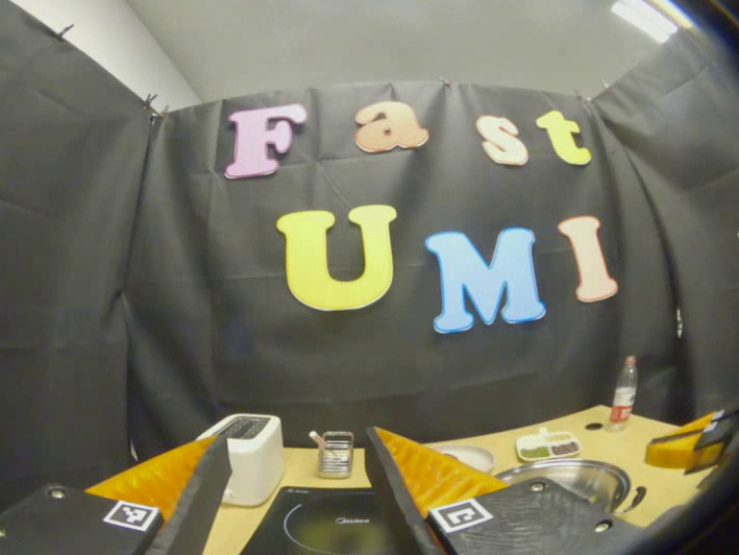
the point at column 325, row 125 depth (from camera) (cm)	110.6
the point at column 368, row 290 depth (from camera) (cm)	96.0
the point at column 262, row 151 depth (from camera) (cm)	107.2
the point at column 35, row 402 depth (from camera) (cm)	44.3
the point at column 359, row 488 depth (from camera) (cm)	52.9
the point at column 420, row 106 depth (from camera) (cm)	113.5
